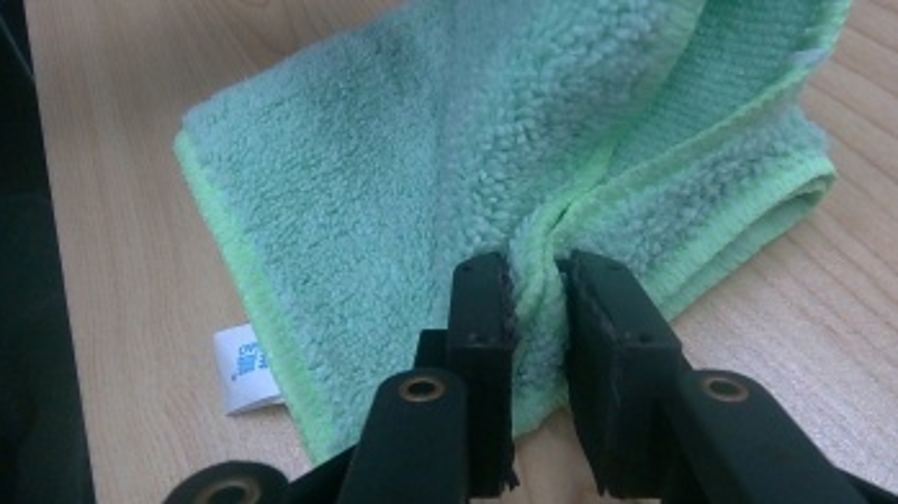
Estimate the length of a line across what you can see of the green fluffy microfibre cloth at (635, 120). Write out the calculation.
Physical size ≈ 13.3 cm
Edge pixels: (253, 327), (851, 4)
Size in pixels = sqrt((851 - 253)^2 + (327 - 4)^2) = 680 px
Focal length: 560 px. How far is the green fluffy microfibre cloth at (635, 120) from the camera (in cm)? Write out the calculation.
Depth = focal length * physical size / size in pixels = 560 * 13.3 / 680 = 11.0 cm
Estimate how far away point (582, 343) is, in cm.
8.4
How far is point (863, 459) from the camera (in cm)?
9.8
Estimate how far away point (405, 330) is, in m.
0.11
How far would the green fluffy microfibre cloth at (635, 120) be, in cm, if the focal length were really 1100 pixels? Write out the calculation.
Depth = focal length * physical size / size in pixels = 1100 * 13.3 / 680 = 21.5 cm
